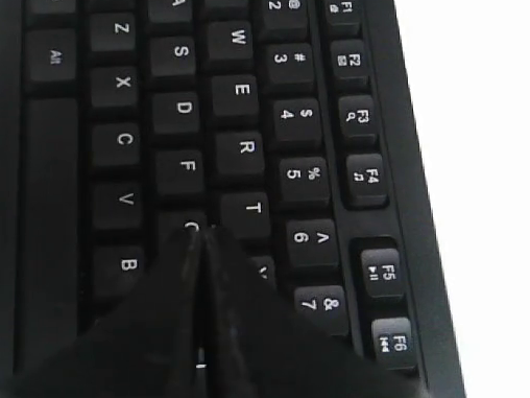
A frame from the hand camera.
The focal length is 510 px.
> How far do I need to slide sideways to line up with the keyboard at (x=175, y=53)?
Left: 0.3 inches
> on the wrist cam picture how far up or down is the keyboard at (x=175, y=53) from where the fingers aim
A: down: 1.7 inches
B: up: 1.7 inches
B
> Robot self-check: advance 3.6 inches in gripper direction; still short of the keyboard at (x=175, y=53)?
A: Yes
B: No
B
